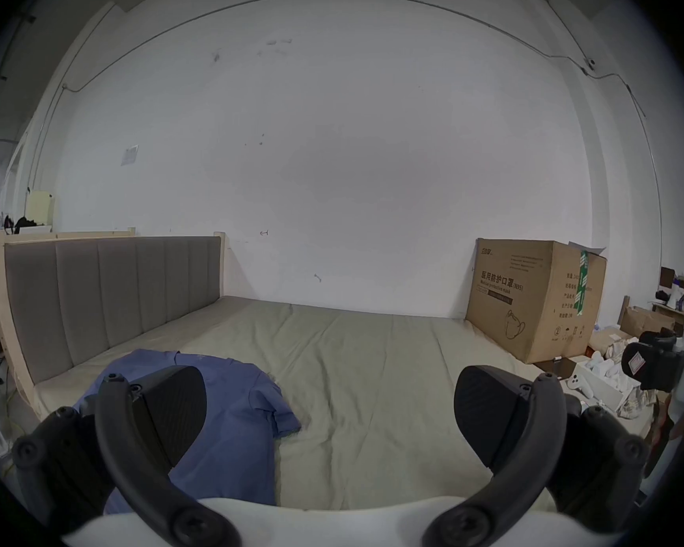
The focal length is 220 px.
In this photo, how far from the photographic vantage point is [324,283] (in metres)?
1.243

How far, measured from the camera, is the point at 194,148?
1.114m

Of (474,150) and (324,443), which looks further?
(474,150)

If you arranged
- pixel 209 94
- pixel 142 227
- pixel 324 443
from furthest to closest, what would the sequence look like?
pixel 142 227
pixel 209 94
pixel 324 443

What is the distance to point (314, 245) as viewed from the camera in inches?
47.80

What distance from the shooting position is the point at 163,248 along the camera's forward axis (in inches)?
27.47

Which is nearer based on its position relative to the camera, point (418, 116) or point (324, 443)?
point (324, 443)

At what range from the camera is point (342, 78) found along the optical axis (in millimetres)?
1053

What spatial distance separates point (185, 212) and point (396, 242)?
52.14 inches

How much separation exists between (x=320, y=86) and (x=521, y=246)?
4.667 feet

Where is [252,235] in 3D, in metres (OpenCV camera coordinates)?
(-0.511, -0.214, 1.209)

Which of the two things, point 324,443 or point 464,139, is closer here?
point 324,443

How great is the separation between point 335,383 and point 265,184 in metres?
1.092

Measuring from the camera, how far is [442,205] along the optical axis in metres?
1.166

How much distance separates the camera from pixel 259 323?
90.5 cm

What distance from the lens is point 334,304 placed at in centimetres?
125.8

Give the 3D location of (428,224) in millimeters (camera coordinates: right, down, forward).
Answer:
(487, -269, 1186)

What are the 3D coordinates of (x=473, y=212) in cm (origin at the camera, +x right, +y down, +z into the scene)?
(79.1, -35.6, 116.6)

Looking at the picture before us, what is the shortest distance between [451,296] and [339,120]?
1.233 m

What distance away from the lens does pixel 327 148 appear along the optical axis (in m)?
1.132

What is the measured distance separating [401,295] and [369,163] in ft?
2.505

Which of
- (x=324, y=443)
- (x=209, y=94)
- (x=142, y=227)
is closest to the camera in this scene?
(x=324, y=443)

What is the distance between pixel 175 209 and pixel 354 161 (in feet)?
3.920
